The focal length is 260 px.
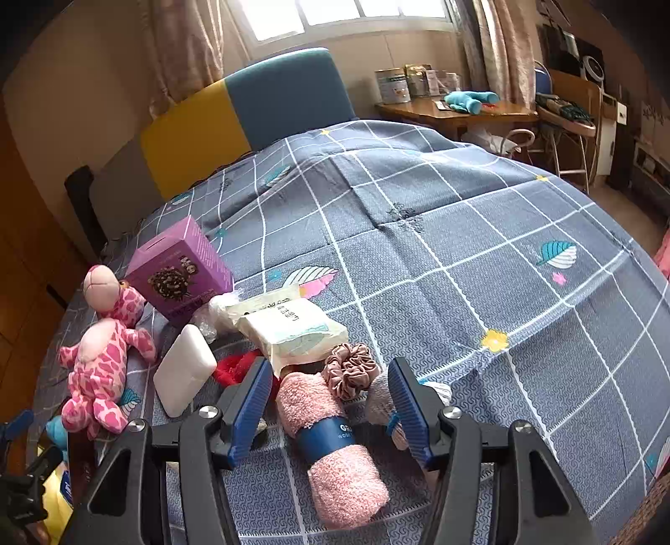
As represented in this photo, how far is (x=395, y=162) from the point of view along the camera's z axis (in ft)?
1.290

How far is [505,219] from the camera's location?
0.921ft

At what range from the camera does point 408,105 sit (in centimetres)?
78.0

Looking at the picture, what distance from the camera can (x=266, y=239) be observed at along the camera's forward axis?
40.1 cm

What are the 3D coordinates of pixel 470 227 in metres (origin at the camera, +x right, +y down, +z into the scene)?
(0.182, -0.084, 0.290)

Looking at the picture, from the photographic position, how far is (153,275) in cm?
24.9

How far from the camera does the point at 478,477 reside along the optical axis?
0.149 feet

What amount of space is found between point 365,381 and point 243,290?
228 mm

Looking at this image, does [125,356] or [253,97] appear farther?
[253,97]

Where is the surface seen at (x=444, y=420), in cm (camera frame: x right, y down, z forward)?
(3.8, 4.2, 7.1)

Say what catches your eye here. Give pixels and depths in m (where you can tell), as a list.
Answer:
- grey roll (379, 404): 0.154 m
- white block (184, 373): 0.217 m
- blue band (331, 444)
- wooden desk (417, 108): 0.706 m
- brown scrunchie (349, 371): 0.168 m
- red cloth (232, 369)

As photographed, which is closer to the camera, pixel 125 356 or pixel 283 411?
pixel 283 411

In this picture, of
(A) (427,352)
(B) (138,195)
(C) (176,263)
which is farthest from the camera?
(B) (138,195)

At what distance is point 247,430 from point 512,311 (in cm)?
24.3

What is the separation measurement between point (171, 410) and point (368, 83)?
1.275m

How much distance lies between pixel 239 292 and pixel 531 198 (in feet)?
1.517

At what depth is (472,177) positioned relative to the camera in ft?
1.128

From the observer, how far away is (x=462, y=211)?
0.312 meters
